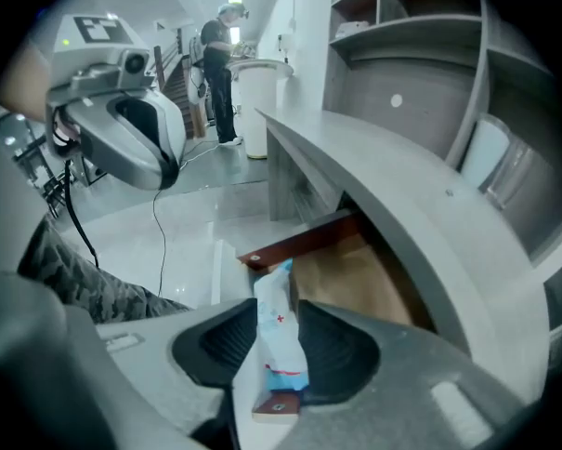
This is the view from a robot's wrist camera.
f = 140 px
(1) Quick one: the table located at [371, 178] nearer the lens than the drawer located at [352, 280]? (Y/N)
Solution: Y
(2) Let me know the depth of the point at [184, 175].
Solution: 95.3 centimetres
(3) camera distance: the point at [307, 258] less than the point at [254, 305]? (Y/N)
Solution: N
(4) please estimate depth for the point at [154, 231]
Solution: 89.2 centimetres
(5) ok so the point at [331, 191] and the point at [228, 193], which one is further away from the camera in this shot
Solution: the point at [228, 193]
(6) depth of the point at [236, 189]
Solution: 86.8 centimetres
(7) Let me check the distance from the drawer located at [352, 280] to the point at [307, 258].
Solution: 6.9 centimetres
(8) how far apart the table located at [371, 178] and the point at [254, 305]
Solution: 12.0 centimetres
